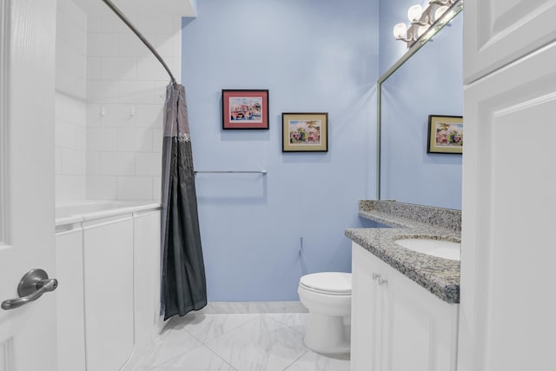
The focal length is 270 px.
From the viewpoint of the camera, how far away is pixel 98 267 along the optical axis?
1.11 meters

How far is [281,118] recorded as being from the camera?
84.6 inches

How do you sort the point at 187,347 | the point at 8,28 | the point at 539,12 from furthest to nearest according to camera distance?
the point at 187,347, the point at 8,28, the point at 539,12

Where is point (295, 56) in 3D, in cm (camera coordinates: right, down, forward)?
(14, -102, 215)

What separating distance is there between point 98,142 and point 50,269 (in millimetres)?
1734

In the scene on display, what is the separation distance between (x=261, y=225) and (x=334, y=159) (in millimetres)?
783

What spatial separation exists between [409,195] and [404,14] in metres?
1.22

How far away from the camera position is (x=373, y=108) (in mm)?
2184

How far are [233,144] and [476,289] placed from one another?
1855mm

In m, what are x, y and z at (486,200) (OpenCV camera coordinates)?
(0.39, 0.03, 0.51)

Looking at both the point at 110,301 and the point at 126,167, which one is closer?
the point at 110,301

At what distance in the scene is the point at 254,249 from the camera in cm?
216

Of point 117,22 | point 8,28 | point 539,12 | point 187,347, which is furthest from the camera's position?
point 117,22

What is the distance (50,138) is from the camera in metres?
0.65

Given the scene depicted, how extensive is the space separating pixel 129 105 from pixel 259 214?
1.29 m

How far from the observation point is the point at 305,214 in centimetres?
218

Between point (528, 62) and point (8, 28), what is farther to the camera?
point (8, 28)

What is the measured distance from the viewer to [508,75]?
47 centimetres

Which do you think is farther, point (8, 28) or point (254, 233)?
point (254, 233)

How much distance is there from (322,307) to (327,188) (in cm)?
92

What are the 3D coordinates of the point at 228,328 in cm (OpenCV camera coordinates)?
(-35, 100, 191)

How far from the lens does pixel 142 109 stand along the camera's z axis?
208cm

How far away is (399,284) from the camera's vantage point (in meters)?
0.80
